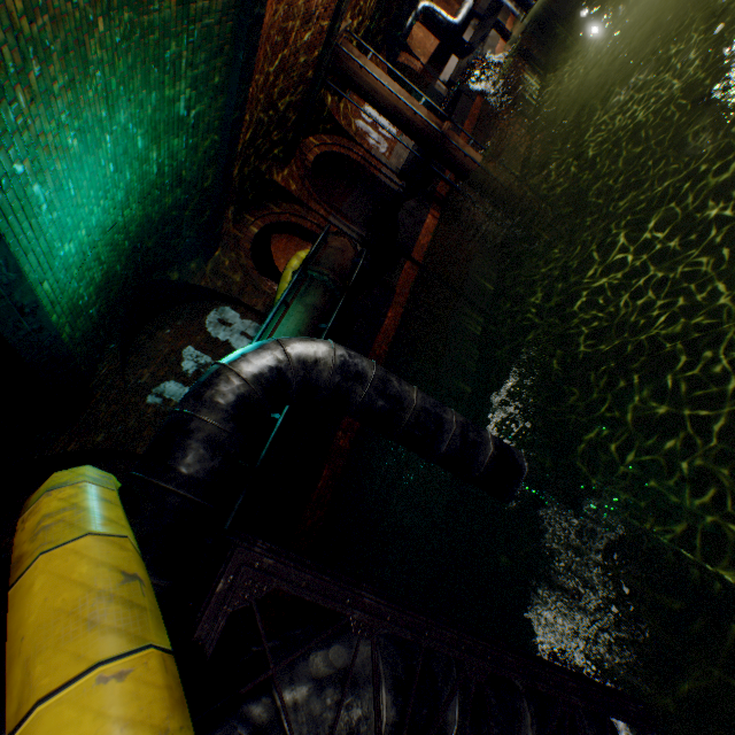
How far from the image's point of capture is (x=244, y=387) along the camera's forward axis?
286 cm

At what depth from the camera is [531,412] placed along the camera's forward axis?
9914 millimetres

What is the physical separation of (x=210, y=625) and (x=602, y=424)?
9.02 meters

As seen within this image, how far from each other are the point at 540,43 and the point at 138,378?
111 ft

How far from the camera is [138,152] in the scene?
543 cm

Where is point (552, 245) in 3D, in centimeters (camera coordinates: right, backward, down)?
(677, -1341, -446)

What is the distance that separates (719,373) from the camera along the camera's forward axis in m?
6.71

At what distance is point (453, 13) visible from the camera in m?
26.5

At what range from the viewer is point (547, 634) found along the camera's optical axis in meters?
6.62

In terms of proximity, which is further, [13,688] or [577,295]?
[577,295]

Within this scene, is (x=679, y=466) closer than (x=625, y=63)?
Yes

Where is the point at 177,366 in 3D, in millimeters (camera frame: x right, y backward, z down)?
(-5168, -9992, -16)

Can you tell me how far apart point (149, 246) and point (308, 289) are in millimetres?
3302

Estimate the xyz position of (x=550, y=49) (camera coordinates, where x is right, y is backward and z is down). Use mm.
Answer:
(13006, -26094, -22547)

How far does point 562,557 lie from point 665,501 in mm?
2156

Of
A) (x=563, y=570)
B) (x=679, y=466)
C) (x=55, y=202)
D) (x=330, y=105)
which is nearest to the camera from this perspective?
(x=55, y=202)

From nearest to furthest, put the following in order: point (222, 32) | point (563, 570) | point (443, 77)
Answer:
point (222, 32), point (563, 570), point (443, 77)

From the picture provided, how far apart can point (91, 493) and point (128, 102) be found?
5.22 metres

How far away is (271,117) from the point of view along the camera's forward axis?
32.5ft

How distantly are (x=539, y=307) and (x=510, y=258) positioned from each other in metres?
3.41

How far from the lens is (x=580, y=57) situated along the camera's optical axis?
21.7 m

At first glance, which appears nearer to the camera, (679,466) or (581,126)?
(679,466)

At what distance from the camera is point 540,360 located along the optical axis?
1073cm
